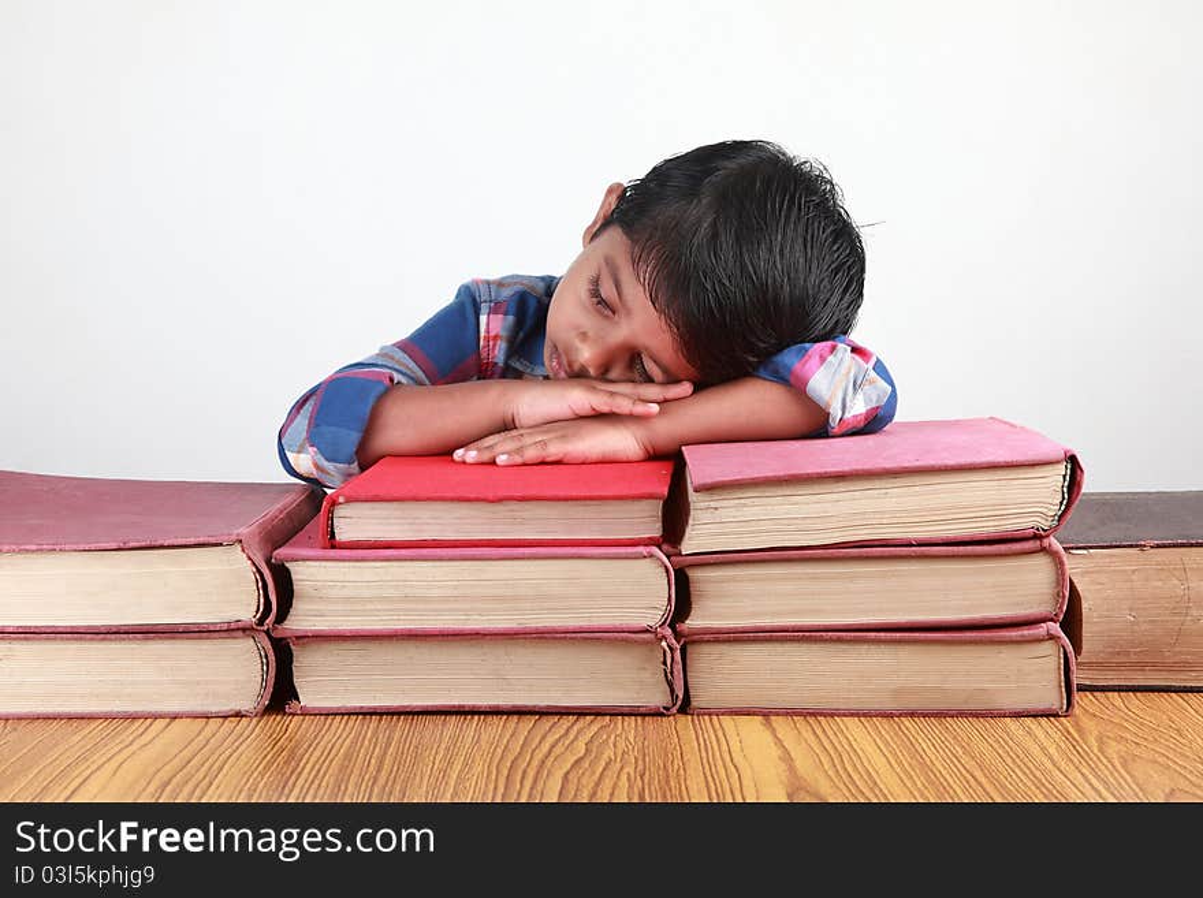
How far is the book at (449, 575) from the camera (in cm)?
96.9
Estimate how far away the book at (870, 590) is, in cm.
97.6
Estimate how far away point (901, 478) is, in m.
0.965
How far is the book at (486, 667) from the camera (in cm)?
98.4
